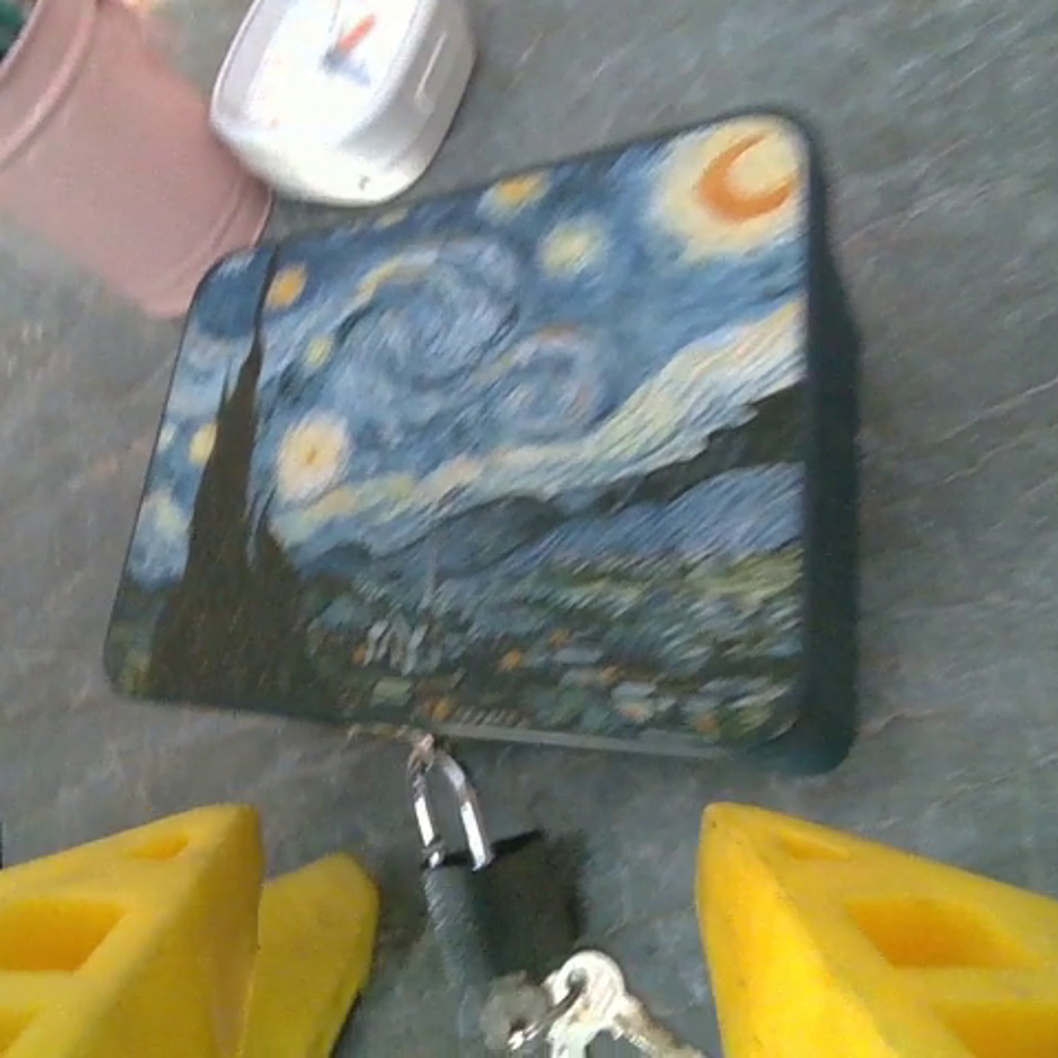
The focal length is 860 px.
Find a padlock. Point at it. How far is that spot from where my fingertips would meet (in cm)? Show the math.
Where the fingertips would meet: pixel (481, 845), depth ~ 9.3 cm
Padlock: pixel (497, 893), depth ~ 20.5 cm
Forward = object depth - fingertip depth = 20.5 - 9.3 = 11.2 cm
Right of the fingertips ~ 0.4 cm
Down from the fingertips ~ 5.4 cm
Total distance = sqrt(forward**2 + right**2 + down**2) = sqrt(11.2**2 + 0.4**2 + 5.4**2) = 12.4 cm
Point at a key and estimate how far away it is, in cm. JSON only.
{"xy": [605, 1008], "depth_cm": 20.2}
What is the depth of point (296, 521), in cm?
20.0
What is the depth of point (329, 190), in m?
0.336
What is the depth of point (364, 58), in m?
0.323
